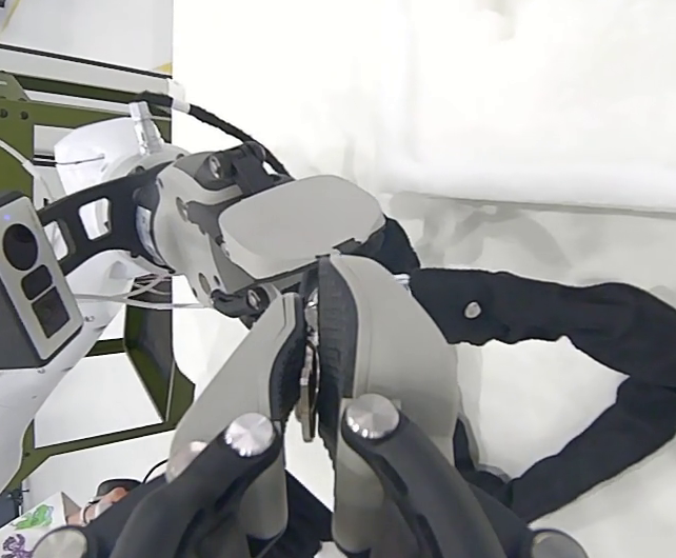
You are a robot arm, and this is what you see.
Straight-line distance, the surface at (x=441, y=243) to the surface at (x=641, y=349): 13.8 cm.
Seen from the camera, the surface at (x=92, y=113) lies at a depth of 75.2 cm.
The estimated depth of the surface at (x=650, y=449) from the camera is 20.9 cm.
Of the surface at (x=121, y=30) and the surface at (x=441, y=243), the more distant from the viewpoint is the surface at (x=121, y=30).
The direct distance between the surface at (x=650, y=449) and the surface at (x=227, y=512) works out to 20.2 cm.
